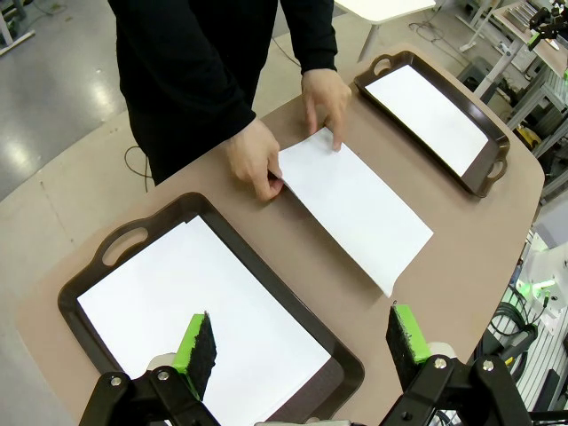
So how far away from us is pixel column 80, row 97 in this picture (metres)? about 1.574 m
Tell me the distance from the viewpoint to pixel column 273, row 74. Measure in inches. about 73.7 in
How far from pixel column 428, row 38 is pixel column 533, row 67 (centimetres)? about 151.7 cm
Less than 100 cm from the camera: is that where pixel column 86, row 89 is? no
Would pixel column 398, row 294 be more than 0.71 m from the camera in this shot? no
